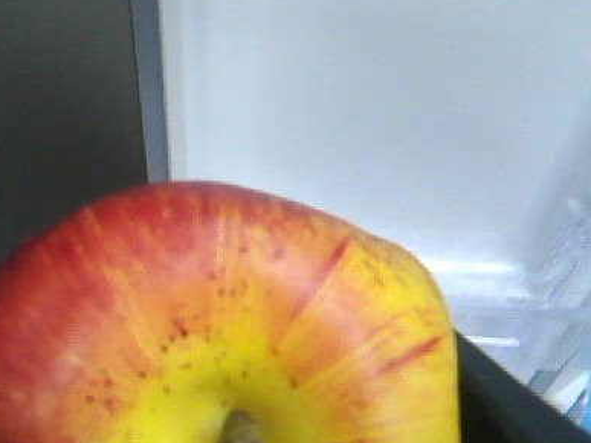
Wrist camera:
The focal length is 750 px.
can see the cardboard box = 0
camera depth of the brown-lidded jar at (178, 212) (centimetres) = no brown-lidded jar visible
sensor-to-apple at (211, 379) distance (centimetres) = 8.5
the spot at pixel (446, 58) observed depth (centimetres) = 45.6
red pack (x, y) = not visible
